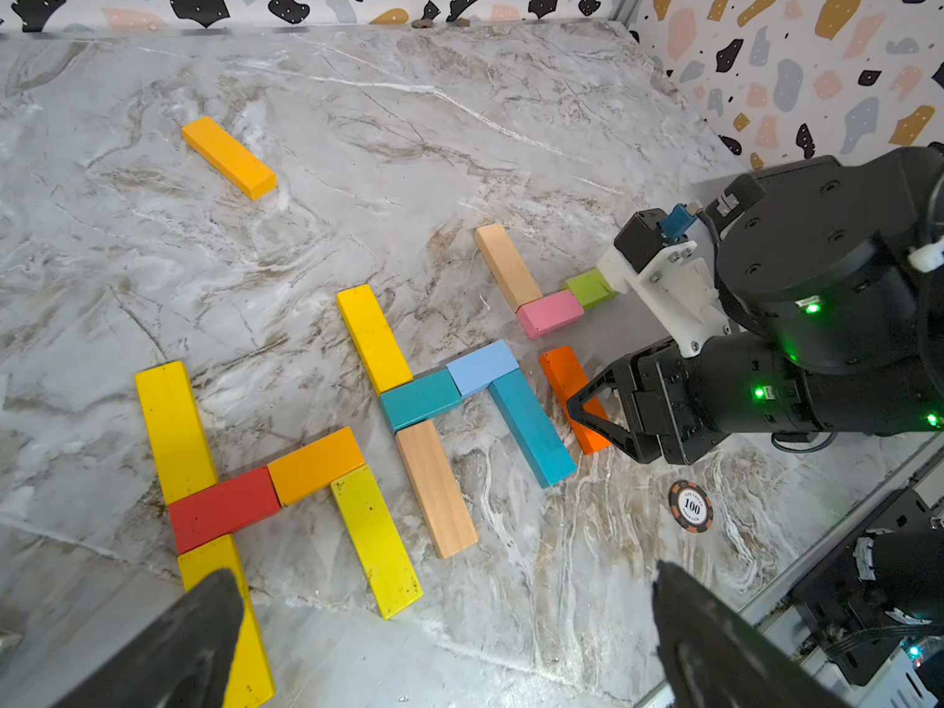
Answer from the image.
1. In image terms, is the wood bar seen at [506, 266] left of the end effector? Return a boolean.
false
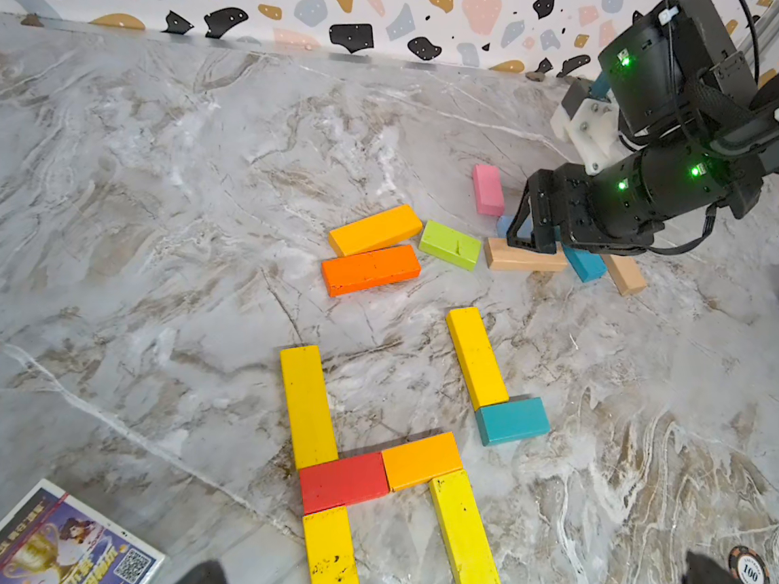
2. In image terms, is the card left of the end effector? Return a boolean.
true
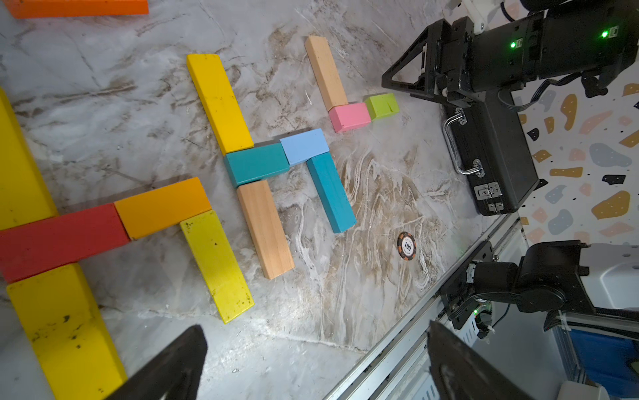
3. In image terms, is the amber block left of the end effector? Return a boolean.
true
